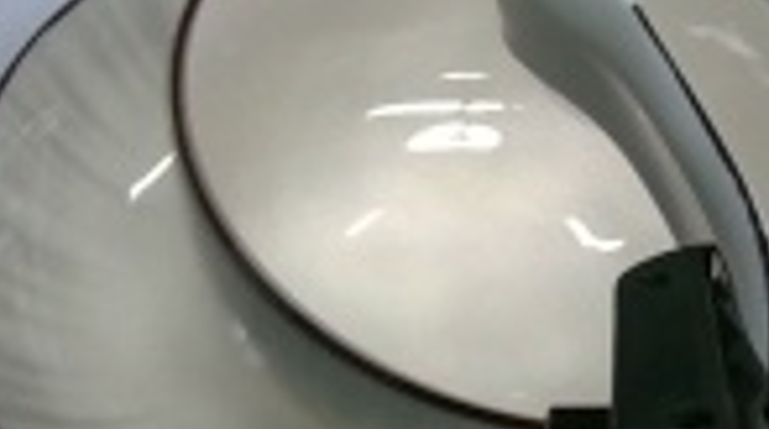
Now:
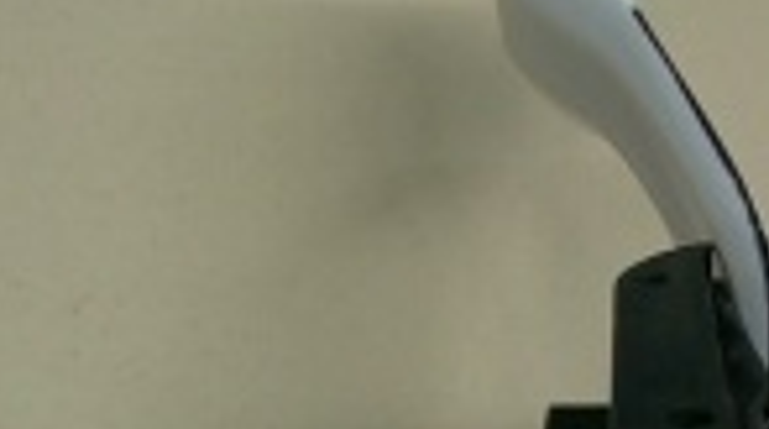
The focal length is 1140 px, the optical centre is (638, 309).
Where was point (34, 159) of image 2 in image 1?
out of view
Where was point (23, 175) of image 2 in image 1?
out of view
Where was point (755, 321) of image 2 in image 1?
on the gripper
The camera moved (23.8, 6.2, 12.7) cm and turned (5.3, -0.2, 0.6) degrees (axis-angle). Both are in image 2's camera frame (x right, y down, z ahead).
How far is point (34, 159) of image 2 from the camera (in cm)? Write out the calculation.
In image 1: out of view, so can't triangulate
Depth: about 17.3 cm
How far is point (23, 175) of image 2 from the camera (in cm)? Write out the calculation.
In image 1: out of view, so can't triangulate
Depth: about 17.0 cm
